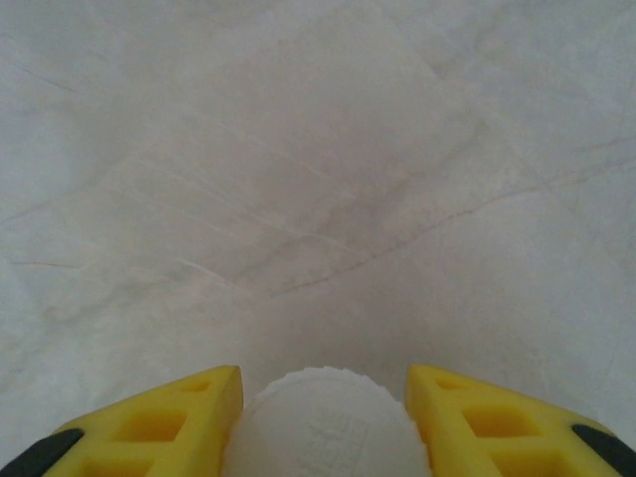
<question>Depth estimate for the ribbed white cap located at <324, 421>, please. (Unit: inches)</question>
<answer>2.9 in</answer>
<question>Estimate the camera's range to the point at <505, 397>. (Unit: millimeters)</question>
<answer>72 mm</answer>
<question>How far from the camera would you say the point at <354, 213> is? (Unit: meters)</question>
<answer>0.119 m</answer>
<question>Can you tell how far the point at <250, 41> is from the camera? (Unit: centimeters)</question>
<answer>12.7 cm</answer>
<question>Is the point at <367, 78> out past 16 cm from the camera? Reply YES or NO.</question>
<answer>NO</answer>
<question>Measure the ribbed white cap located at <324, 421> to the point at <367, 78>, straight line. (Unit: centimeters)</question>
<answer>9.8 cm</answer>
